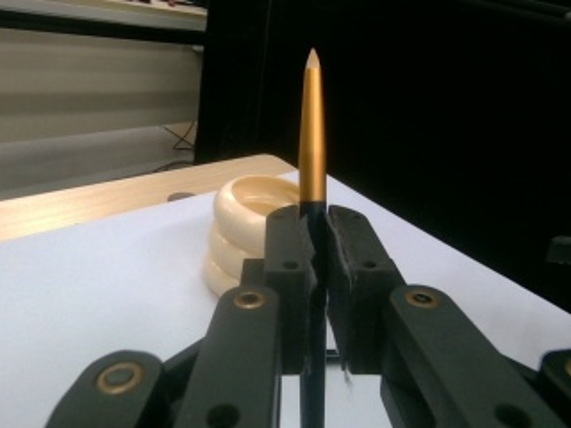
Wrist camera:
which of pixel x=159, y=350 and pixel x=562, y=266 does the camera see from farther away
Pixel x=562, y=266.
Are the camera and pixel x=24, y=40 separated by more than 70 centimeters? Return a boolean.
True
Camera-wise, pixel x=175, y=131 or pixel x=109, y=18, which is closer?
Pixel x=109, y=18.
